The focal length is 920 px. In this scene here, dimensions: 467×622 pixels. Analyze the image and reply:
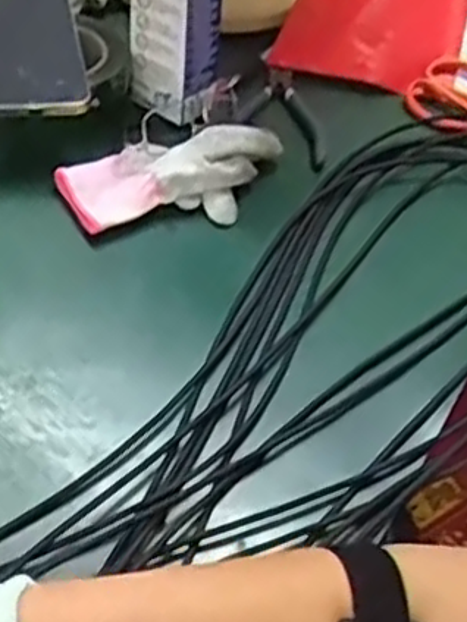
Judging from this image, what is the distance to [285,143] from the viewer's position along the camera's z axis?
0.69 m

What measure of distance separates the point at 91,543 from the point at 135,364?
0.13 metres

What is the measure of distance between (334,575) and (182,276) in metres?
0.28

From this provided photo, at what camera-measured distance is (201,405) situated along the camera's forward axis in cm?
52.1

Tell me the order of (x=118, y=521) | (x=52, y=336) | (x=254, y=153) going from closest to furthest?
(x=118, y=521), (x=52, y=336), (x=254, y=153)

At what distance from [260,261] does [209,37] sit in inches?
6.78

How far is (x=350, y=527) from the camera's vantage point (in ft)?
1.56

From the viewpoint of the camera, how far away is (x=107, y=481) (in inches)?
18.34

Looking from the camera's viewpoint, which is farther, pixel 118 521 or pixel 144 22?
pixel 144 22

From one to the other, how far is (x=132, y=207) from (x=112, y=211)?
0.53 inches

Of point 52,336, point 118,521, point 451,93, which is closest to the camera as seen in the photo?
point 118,521

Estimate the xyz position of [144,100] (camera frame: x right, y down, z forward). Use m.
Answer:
(-0.068, -0.153, 0.703)

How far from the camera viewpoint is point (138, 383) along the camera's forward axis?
0.52 m

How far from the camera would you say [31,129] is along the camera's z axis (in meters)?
0.67

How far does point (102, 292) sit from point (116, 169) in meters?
0.10

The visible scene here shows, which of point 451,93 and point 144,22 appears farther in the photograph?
point 451,93

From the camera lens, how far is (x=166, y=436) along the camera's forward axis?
0.49 metres

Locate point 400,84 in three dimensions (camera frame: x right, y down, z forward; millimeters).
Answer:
(124, -169, 754)

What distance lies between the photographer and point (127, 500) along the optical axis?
1.492 feet

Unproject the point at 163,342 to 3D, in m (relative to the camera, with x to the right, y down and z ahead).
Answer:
(-0.042, 0.019, 0.550)

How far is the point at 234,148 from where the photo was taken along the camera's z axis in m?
0.65

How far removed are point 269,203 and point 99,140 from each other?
131 millimetres

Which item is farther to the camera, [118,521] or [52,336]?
[52,336]
